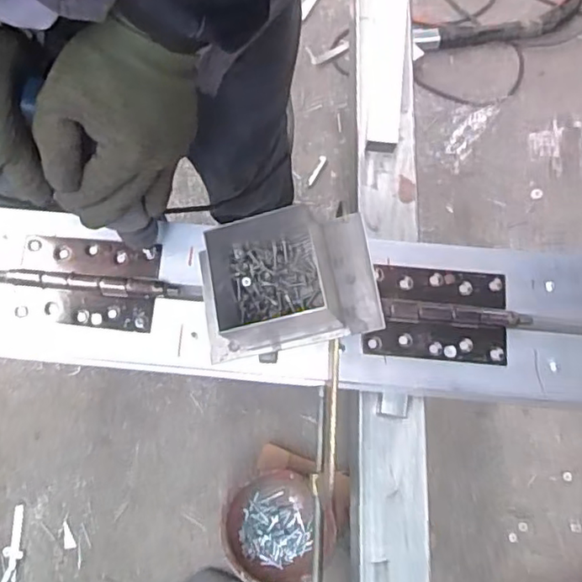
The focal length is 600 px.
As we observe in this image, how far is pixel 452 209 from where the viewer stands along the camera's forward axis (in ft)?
4.38

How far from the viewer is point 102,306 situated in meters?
0.64

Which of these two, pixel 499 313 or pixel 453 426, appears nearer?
pixel 499 313

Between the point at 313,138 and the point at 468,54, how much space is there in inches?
16.81

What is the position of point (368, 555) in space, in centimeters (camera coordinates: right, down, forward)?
(8.7, 29.7, 68.5)

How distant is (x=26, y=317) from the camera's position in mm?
635

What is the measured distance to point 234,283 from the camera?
1.995ft

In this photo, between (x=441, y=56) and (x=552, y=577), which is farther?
(x=441, y=56)

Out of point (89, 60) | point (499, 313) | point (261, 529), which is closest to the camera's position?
point (89, 60)

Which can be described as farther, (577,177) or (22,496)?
(577,177)

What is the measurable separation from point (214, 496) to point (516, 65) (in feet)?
3.84

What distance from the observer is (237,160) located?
707 millimetres

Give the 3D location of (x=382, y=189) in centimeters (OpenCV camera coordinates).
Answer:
(11.7, -13.1, 77.9)

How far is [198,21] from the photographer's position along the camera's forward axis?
0.36m

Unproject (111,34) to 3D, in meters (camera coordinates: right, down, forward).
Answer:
(-0.114, -0.163, 0.375)

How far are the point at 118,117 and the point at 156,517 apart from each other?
3.157 feet

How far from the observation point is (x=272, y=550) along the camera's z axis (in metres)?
1.11

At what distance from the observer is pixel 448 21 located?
1.46 meters

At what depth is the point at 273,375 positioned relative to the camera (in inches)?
25.18

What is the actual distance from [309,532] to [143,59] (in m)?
0.97

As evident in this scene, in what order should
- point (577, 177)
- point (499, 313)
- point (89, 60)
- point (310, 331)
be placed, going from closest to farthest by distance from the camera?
point (89, 60), point (310, 331), point (499, 313), point (577, 177)

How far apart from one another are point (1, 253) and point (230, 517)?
2.255 ft

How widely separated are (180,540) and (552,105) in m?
1.24
